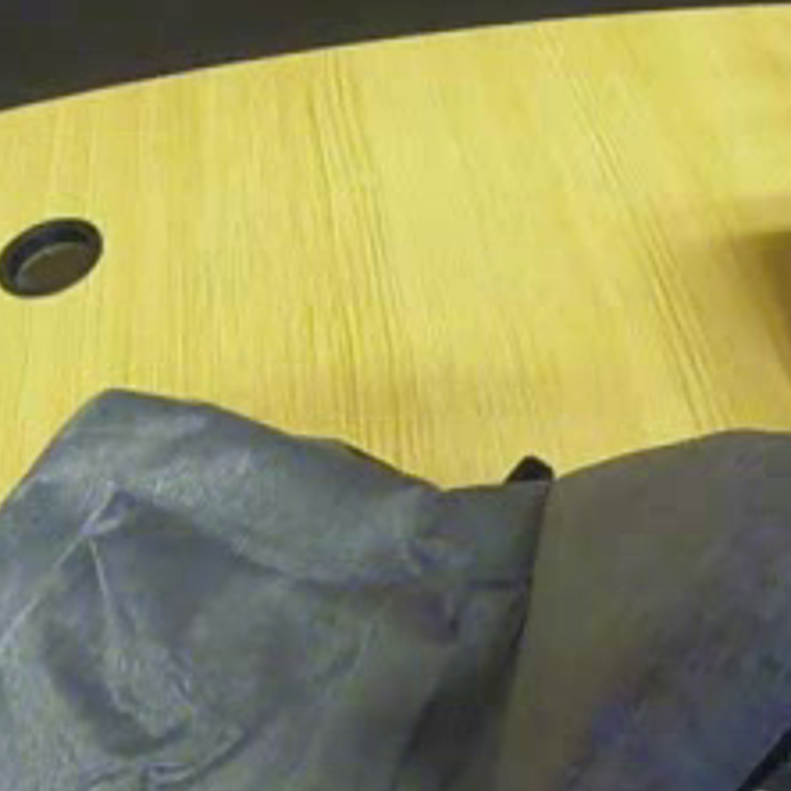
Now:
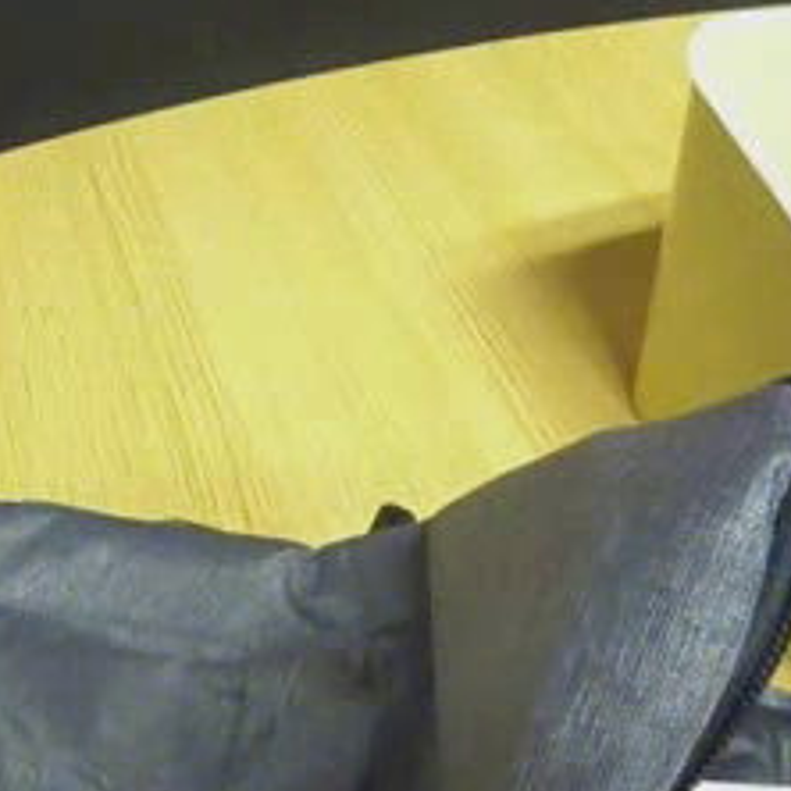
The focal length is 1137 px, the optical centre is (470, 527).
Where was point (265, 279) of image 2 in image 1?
[463, 221]
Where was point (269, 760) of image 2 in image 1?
[349, 699]
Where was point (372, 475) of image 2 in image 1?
[527, 423]
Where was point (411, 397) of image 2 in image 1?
[583, 352]
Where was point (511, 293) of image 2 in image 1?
[705, 265]
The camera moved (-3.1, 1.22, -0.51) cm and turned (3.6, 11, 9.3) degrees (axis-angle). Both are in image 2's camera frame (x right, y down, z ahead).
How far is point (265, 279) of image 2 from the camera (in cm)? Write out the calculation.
Match in image 1: (463, 221)
Lens distortion: too large to triangulate
Depth by eye ≈ 54.0 cm
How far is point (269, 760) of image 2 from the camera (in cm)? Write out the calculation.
Match in image 1: (349, 699)
Lens distortion: too large to triangulate
Depth by eye ≈ 35.2 cm
